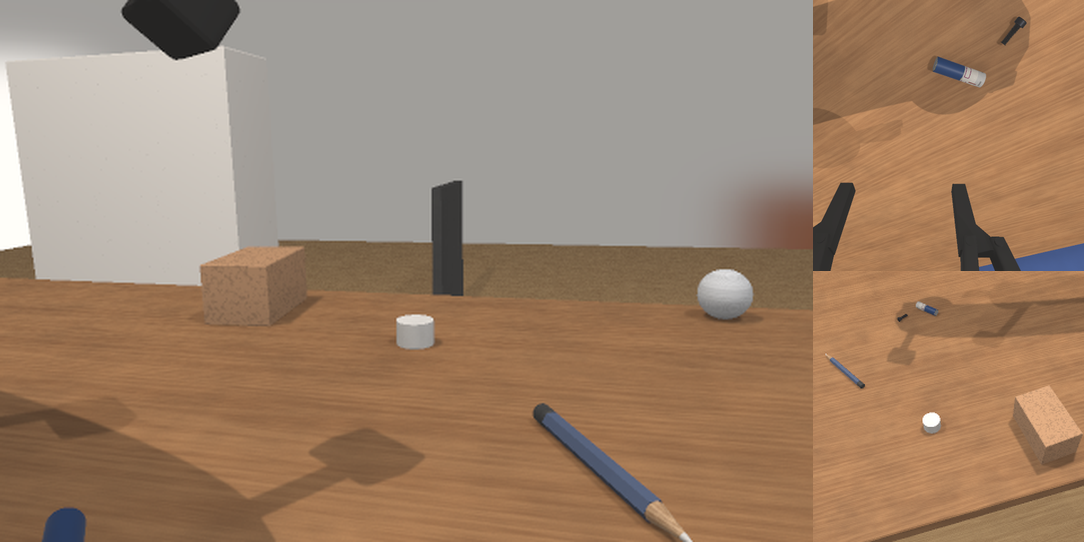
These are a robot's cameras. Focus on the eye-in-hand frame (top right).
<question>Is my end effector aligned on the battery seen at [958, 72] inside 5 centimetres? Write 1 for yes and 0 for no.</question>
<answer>0</answer>
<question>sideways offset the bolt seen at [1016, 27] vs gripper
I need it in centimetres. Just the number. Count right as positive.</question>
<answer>+9.1</answer>
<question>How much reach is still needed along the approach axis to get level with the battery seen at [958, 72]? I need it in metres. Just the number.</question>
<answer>0.097</answer>
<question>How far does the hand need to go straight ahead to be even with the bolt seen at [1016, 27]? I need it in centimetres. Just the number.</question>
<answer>10.7</answer>
